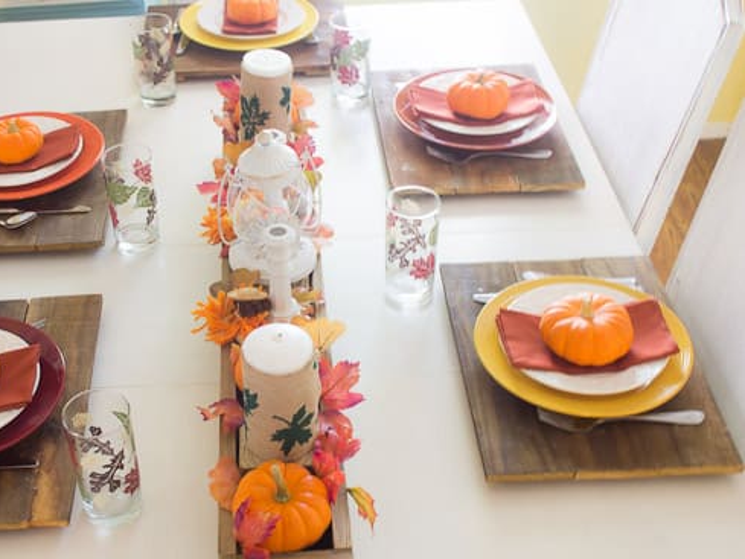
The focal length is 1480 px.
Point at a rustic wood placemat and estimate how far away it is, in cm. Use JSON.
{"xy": [569, 450], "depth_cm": 176.0}
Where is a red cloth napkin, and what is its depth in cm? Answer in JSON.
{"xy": [546, 360], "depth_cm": 183.4}
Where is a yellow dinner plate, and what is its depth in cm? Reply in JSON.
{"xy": [573, 399], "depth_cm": 179.4}
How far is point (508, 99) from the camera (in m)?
2.313
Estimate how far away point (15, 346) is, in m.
1.912
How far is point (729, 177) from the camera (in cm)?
193.7
